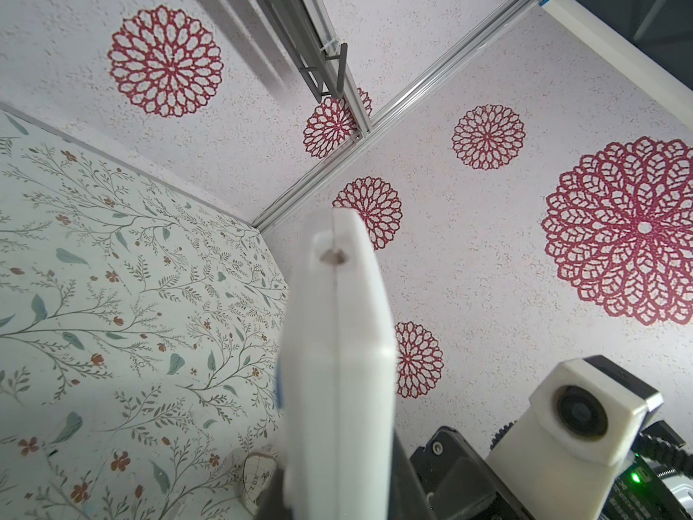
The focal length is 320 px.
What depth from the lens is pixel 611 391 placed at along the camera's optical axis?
5.37 inches

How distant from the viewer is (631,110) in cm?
69.2

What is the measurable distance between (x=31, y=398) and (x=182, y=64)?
1.628ft

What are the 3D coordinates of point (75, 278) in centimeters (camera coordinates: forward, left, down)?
(34.4, 29.4, 1.9)

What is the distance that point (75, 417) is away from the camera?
0.269 metres

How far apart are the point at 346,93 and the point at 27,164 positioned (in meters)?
0.573

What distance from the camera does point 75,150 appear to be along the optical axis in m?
0.462

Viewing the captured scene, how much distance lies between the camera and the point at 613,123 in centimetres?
70.0

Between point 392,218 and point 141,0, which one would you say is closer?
point 141,0

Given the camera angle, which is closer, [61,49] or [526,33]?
[61,49]

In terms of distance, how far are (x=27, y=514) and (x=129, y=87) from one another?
53.1cm

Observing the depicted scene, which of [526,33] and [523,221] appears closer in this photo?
[523,221]

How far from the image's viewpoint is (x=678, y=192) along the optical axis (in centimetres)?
64.3

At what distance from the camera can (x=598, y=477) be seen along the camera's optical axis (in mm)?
143

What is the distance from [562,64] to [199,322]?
93.9 centimetres

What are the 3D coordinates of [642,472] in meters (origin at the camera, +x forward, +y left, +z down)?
(0.186, -0.172, 0.116)

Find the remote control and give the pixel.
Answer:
[341, 346]

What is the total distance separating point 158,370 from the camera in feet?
1.199
